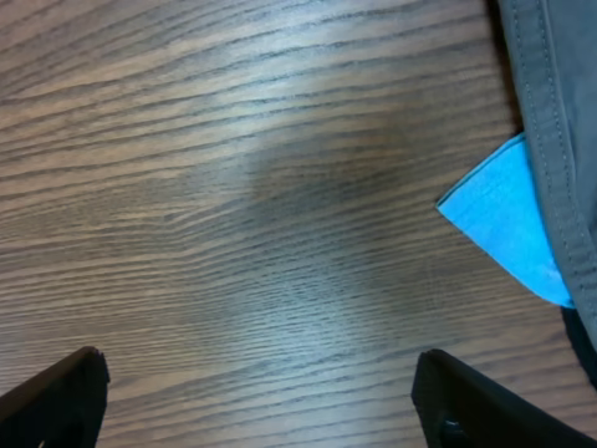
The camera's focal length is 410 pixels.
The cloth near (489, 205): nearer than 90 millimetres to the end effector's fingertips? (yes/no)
No
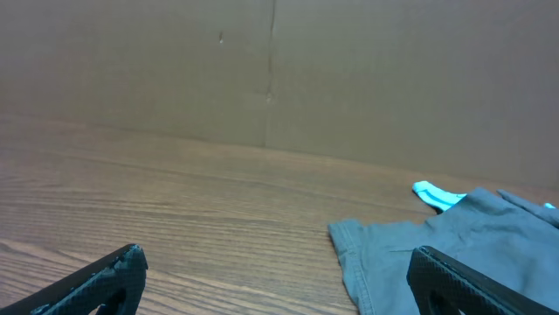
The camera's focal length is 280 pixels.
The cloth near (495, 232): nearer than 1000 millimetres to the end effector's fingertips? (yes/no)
Yes
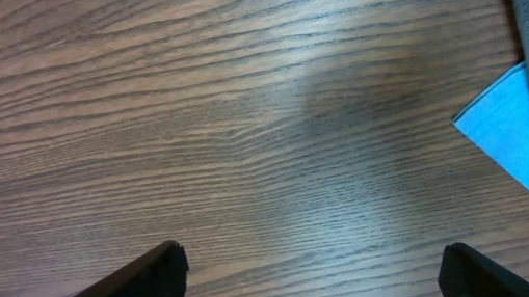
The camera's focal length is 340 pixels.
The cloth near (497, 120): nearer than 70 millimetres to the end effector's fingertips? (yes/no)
No
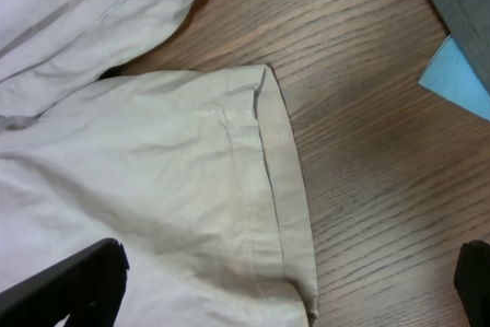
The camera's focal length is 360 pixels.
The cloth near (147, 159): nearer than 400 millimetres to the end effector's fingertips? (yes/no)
Yes
